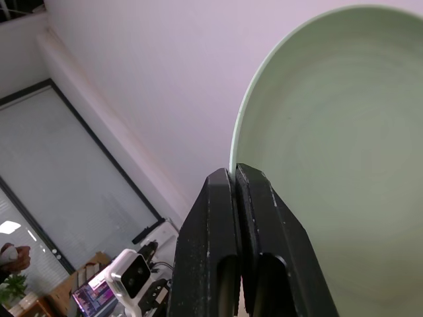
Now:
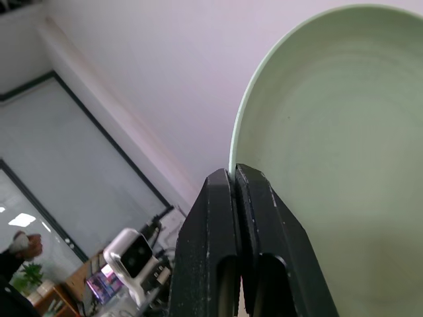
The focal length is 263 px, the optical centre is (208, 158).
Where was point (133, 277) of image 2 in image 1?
[132, 297]
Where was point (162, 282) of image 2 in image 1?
[160, 302]
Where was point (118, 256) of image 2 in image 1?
[119, 276]
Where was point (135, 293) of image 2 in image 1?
[131, 312]
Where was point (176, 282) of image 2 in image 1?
on the gripper
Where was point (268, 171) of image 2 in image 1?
hidden
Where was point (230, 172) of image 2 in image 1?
on the gripper
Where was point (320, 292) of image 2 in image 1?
on the gripper
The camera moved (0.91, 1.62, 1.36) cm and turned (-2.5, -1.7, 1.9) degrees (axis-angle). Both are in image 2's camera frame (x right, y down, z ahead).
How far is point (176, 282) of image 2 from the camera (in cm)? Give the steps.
Match in image 1: it moves with the camera, so can't triangulate
Estimated depth: about 5.7 cm
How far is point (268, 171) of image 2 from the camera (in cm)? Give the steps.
Match in image 1: hidden, so can't triangulate
Estimated depth: about 11.9 cm
